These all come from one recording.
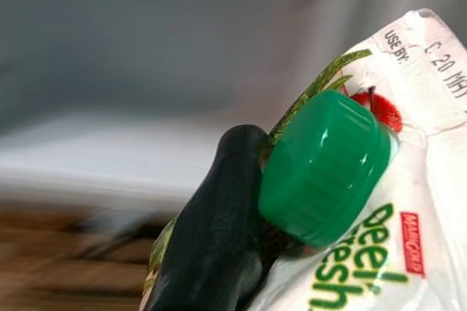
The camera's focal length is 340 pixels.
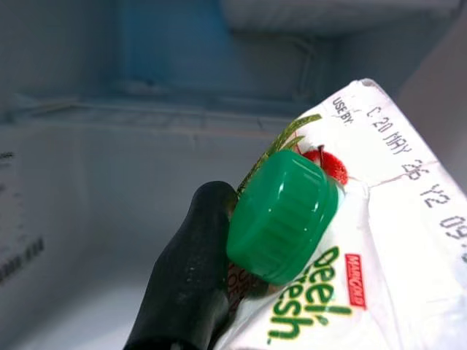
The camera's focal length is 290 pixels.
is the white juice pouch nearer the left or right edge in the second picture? Right.
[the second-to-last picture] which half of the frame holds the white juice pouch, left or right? Right.
